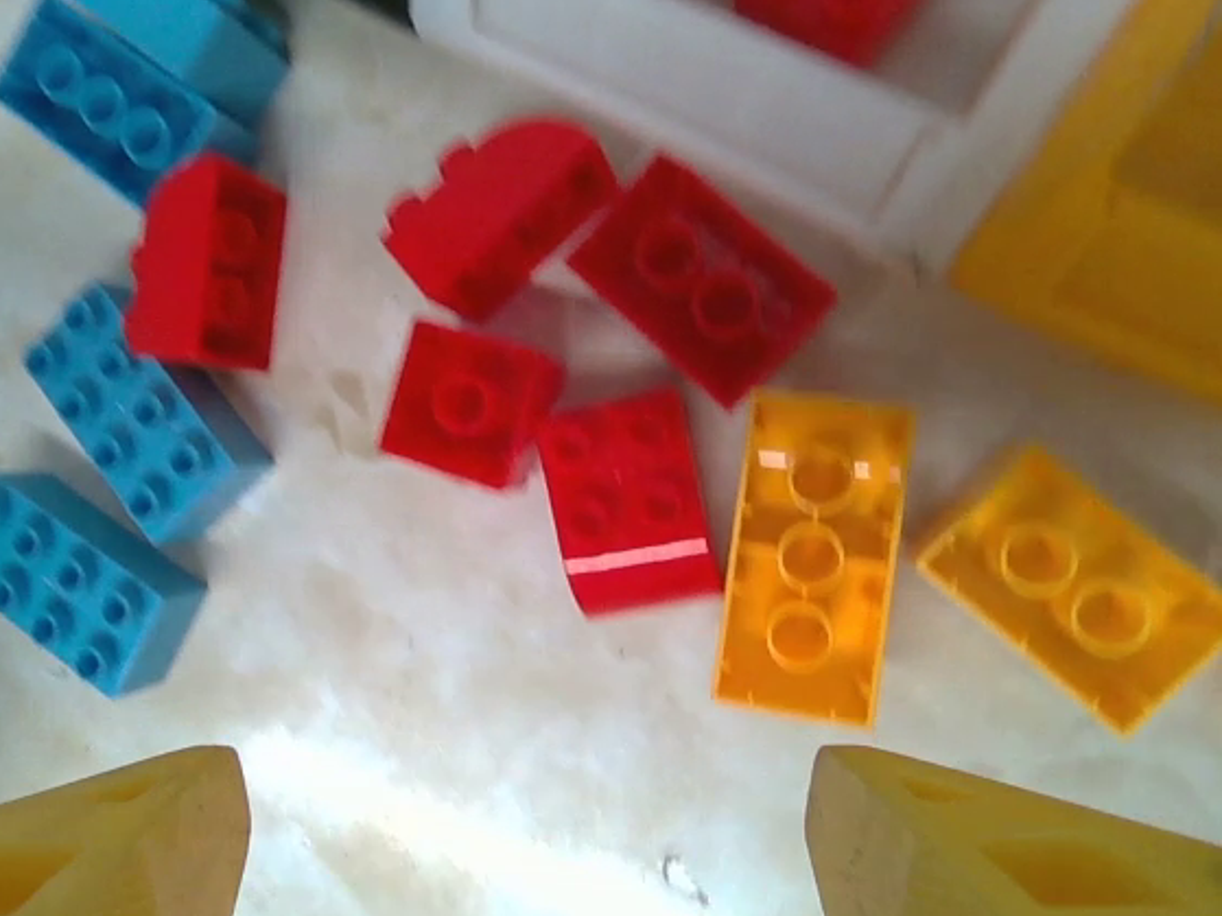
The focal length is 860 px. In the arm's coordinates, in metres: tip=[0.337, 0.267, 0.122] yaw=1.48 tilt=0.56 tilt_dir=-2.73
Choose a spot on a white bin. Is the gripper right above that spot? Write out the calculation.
White bin: pixel (698, 84)
Going straight down, the gripper lands at: (662, 629)
Error right in the image ≈ 0.012 m
Error up in the image ≈ 0.109 m
Image right, in the arm's axes = (cos(yaw), sin(yaw)) = (cos(1.48), sin(1.48)) = (0.091, 0.996)
Image up, in the arm's axes = (-sin(yaw), cos(yaw)) = (-0.996, 0.091)
Move = error right × image right + error up × image up = 0.012 × (0.091, 0.996) + 0.109 × (-0.996, 0.091) = (-0.107, 0.022) m
New position = tip + move = (0.337, 0.267) + (-0.107, 0.022) = (0.230, 0.289) m
Distance to move = √((-0.107)² + 0.022²) = 0.109 m
Lined up (within 0.02 m)? 0.109 ≥ 0.02, so no
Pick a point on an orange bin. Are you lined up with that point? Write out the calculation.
Orange bin: pixel (1113, 217)
Going straight down, the gripper lands at: (662, 629)
Error right in the image ≈ 0.077 m
Error up in the image ≈ 0.075 m
Image right, in the arm's axes = (cos(yaw), sin(yaw)) = (cos(1.48), sin(1.48)) = (0.091, 0.996)
Image up, in the arm's axes = (-sin(yaw), cos(yaw)) = (-0.996, 0.091)
Move = error right × image right + error up × image up = 0.077 × (0.091, 0.996) + 0.075 × (-0.996, 0.091) = (-0.068, 0.084) m
New position = tip + move = (0.337, 0.267) + (-0.068, 0.084) = (0.269, 0.351) m
Distance to move = √((-0.068)² + 0.084²) = 0.108 m
Lined up (within 0.02 m)? 0.108 ≥ 0.02, so no
